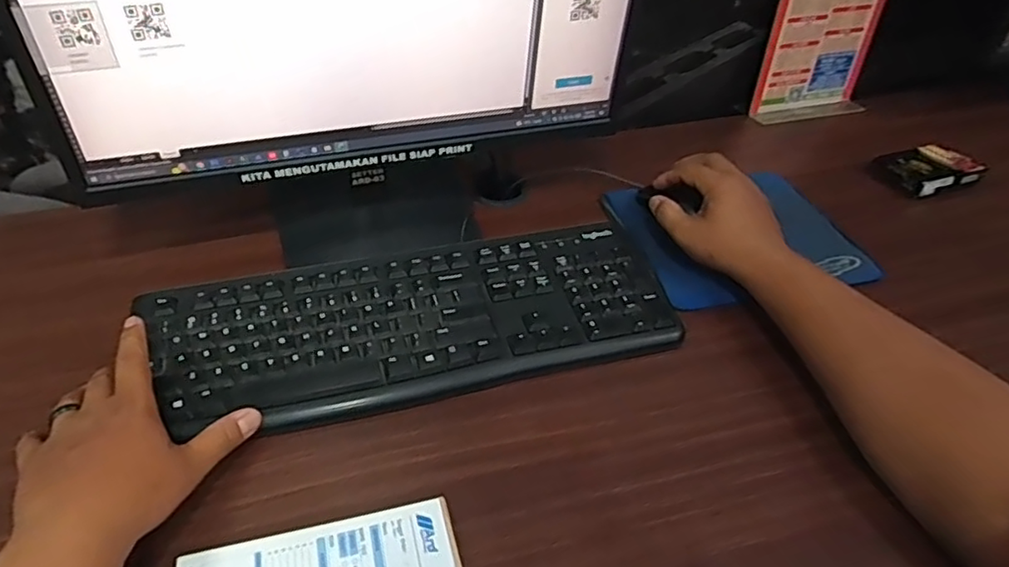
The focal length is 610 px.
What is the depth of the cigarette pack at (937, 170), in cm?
67.4
